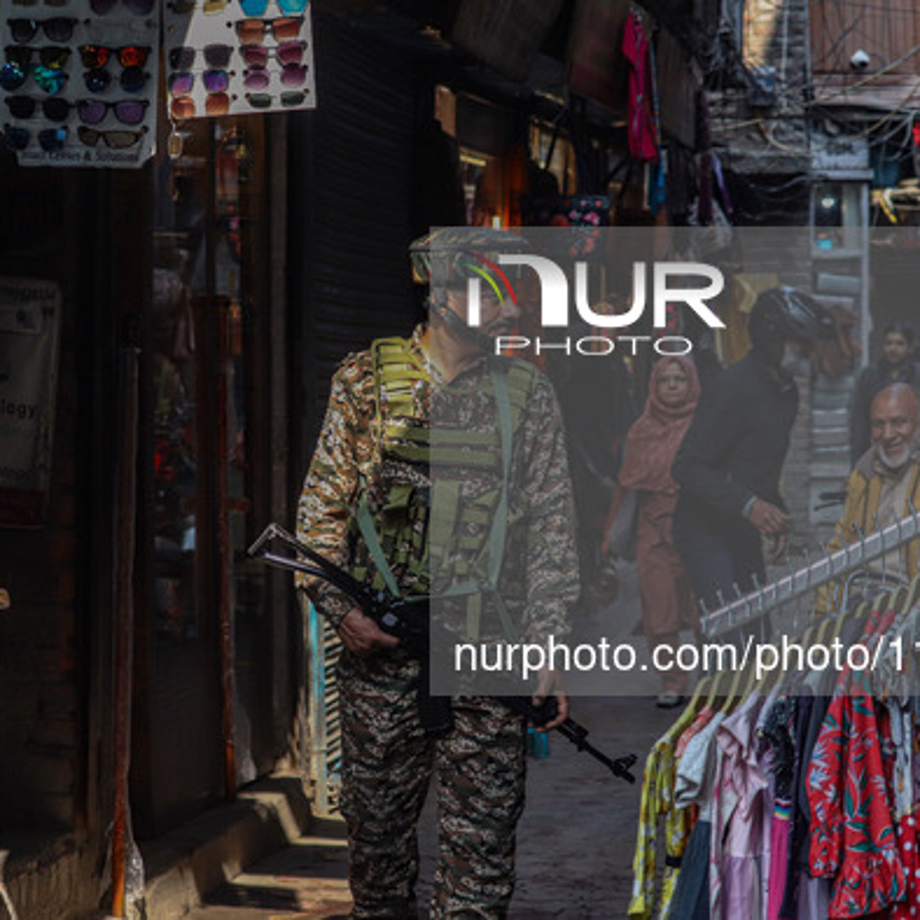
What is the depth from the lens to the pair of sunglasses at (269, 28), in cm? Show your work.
Edges: (234, 32), (304, 28)
Physical size across the view ≈ 20.8 cm
Size in pixels = √((304 − 234)² + (32 − 28)²) = 70 px
Focal length ≈ 1850 px
Depth = focal length × physical size / size in pixels = 1850 × 20.8 / 70 = 549.7 cm
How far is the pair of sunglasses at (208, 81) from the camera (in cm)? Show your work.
Edges: (167, 83), (229, 80)
Physical size across the view ≈ 18.6 cm
Size in pixels = √((229 − 167)² + (83 − 80)²) = 62 px
Depth = focal length × physical size / size in pixels = 1850 × 18.6 / 62 = 555.0 cm
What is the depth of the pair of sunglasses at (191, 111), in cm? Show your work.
Edges: (167, 110), (230, 103)
Physical size across the view ≈ 19.1 cm
Size in pixels = √((230 − 167)² + (110 − 103)²) = 63 px
Depth = focal length × physical size / size in pixels = 1850 × 19.1 / 63 = 560.9 cm
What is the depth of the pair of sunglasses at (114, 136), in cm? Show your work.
Edges: (76, 132), (143, 137)
Physical size across the view ≈ 19.3 cm
Size in pixels = √((143 − 76)² + (137 − 132)²) = 67 px
Depth = focal length × physical size / size in pixels = 1850 × 19.3 / 67 = 532.9 cm
